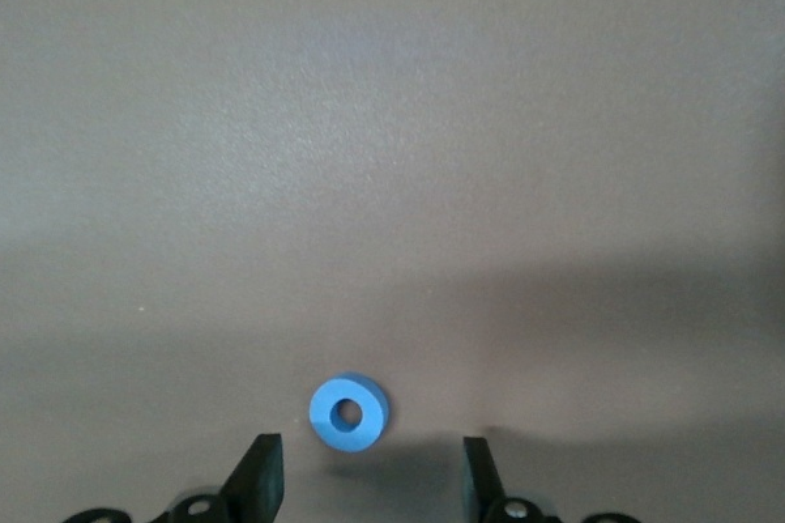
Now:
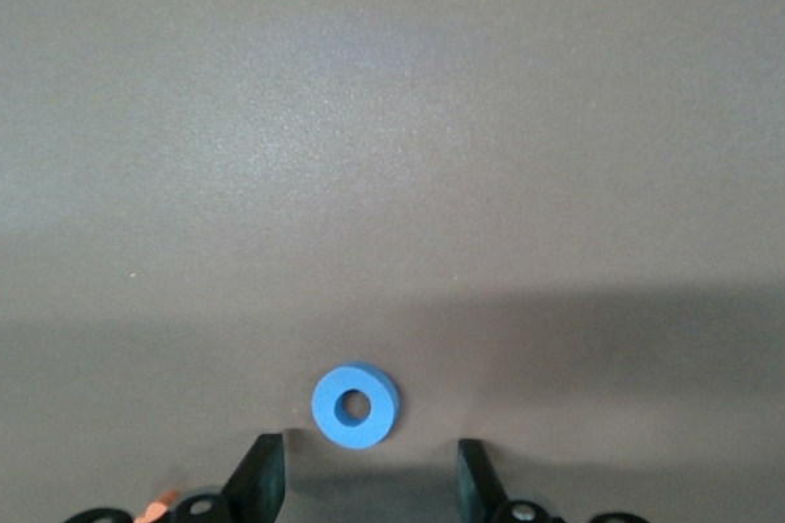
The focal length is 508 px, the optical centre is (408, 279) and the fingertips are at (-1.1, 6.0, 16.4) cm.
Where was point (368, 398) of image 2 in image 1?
[360, 406]
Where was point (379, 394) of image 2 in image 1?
[369, 402]
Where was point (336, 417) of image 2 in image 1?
[332, 424]
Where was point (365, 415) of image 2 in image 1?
[358, 421]
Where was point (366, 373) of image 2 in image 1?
[357, 384]
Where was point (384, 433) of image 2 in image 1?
[376, 436]
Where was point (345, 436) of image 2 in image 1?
[341, 440]
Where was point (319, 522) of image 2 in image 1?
[321, 518]
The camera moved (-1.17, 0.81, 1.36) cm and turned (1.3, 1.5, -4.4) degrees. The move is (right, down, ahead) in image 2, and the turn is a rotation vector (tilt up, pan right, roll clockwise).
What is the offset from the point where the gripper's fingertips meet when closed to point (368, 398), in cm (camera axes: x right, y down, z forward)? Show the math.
In image 1: (360, 406)
Lens distortion: small
Corrected for the turn = (360, 406) rotated by (-1.3, -1.5, 4.4) degrees = (336, 414)
Shift in x = 336 - 368 = -32 px
Pixels from centre = 336 - 408 = -72 px
Depth = (focal length × move right - pixels from centre × move ahead) / shift = (508 × (-1.17) - (-72) × 1.36) / (-32) = (-594.36 - (-97.92)) / (-32) = -496.44 / (-32) = 15.5 cm
Right of the camera = (x - centre x) × depth / focal length = (368 - 408) × 15.5 / 508 = -1.2 cm
Down from the camera = (y - centre y) × depth / focal length = (398 - 279) × 15.5 / 508 = 3.6 cm
From the fingertips = (right, down, depth) - fingertips = (-1.2, 3.6, 15.5) - (-1.1, 6.0, 16.4) = (-0.1, -2.4, -0.9) cm
Between the fingers? no
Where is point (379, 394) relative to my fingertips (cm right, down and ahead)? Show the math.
In image 1: (369, 402)
Lens distortion: small
Corrected for the turn = (369, 402) rotated by (-1.3, -1.5, 4.4) degrees = (345, 411)
Shift in x = 345 - 379 = -34 px
Pixels from centre = 345 - 408 = -63 px
Depth = (focal length × move right - pixels from centre × move ahead) / shift = (508 × (-1.17) - (-63) × 1.36) / (-34) = (-594.36 - (-85.68)) / (-34) = -508.68 / (-34) = 15.0 cm
Right of the camera = (x - centre x) × depth / focal length = (379 - 408) × 15.0 / 508 = -0.9 cm
Down from the camera = (y - centre y) × depth / focal length = (394 - 279) × 15.0 / 508 = 3.4 cm
From the fingertips = (right, down, depth) - fingertips = (-0.9, 3.4, 15.0) - (-1.1, 6.0, 16.4) = (0.2, -2.6, -1.4) cm
Between the fingers? no
